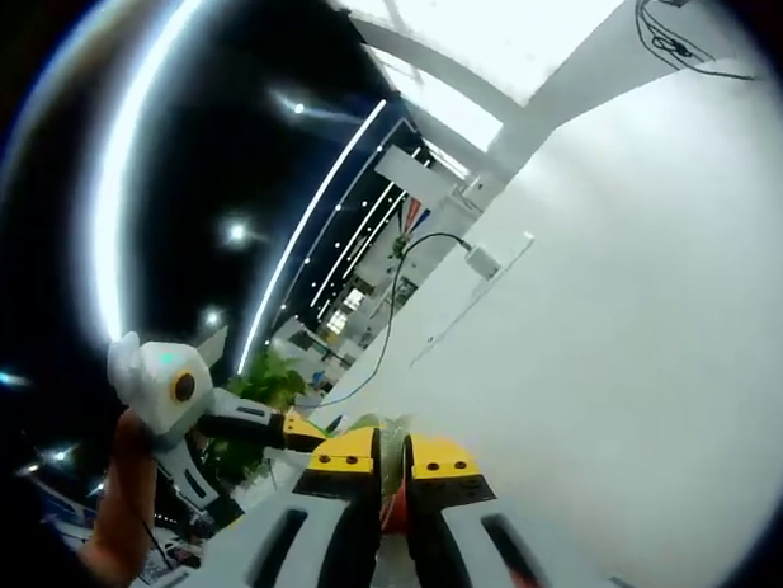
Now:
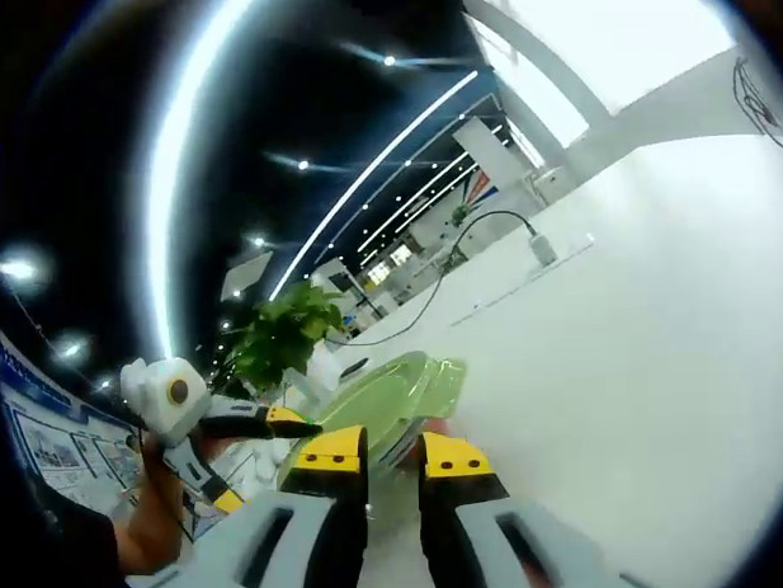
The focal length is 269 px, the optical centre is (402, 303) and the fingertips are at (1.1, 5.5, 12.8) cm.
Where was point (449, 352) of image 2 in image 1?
[416, 394]
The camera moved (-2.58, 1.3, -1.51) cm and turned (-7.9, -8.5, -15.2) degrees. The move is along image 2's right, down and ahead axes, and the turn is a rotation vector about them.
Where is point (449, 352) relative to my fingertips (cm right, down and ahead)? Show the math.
Match in image 1: (416, 394)
Lens distortion: too large to triangulate
Depth by eye: about 38.5 cm
Right of the camera: about 6.9 cm
Down from the camera: about 7.2 cm
Offset = (right, down, depth) - fingertips = (6.9, 7.2, 38.5) - (1.1, 5.5, 12.8) = (5.8, 1.7, 25.7) cm
Between the fingers? no
